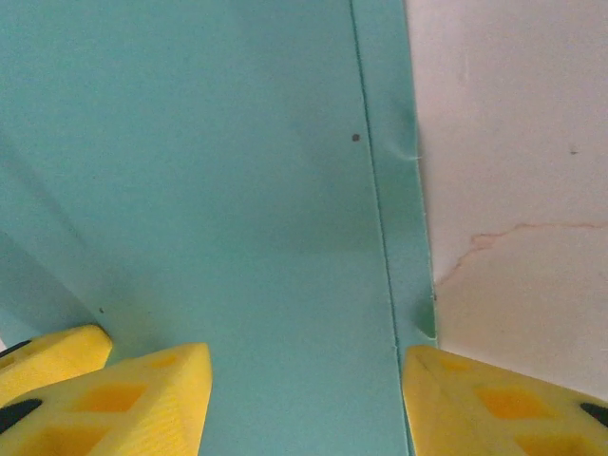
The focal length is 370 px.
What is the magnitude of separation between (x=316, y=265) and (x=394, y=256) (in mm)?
22

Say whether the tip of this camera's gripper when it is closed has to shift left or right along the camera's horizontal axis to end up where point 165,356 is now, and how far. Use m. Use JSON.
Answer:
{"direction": "left", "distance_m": 0.031}

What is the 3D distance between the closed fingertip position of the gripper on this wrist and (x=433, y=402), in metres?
0.03

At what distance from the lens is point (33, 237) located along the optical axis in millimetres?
179

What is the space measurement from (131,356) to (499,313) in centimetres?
16.7

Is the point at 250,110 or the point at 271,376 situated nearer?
the point at 250,110

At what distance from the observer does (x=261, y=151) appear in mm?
97

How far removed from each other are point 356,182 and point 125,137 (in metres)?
0.08

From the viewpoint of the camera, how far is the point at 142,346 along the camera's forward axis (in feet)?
0.56

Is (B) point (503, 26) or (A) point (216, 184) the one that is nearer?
(B) point (503, 26)

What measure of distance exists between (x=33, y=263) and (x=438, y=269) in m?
0.20

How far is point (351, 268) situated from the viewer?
0.10m

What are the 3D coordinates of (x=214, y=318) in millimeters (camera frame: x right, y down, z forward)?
(-32, 33, 136)

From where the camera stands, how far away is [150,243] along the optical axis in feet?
0.44

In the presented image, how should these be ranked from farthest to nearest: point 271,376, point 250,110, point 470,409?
1. point 271,376
2. point 250,110
3. point 470,409

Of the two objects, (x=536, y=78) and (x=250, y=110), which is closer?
(x=536, y=78)

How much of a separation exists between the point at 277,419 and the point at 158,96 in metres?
0.12

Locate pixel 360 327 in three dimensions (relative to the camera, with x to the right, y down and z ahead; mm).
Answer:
(16, 28, 105)

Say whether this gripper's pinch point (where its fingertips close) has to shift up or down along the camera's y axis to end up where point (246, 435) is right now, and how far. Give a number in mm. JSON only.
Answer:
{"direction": "down", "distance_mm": 58}

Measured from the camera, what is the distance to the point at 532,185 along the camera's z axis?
0.07m

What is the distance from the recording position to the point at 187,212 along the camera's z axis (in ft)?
0.39

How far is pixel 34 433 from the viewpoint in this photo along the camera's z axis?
56mm

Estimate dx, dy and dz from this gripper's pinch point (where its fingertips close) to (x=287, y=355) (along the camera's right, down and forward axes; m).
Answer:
(-0.006, 0.010, 0.032)

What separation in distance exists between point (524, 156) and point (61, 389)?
9.6cm

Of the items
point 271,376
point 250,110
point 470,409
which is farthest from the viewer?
point 271,376

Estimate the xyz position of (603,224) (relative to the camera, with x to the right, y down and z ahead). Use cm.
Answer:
(5.6, -0.1, 6.8)

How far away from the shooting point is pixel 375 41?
0.08m
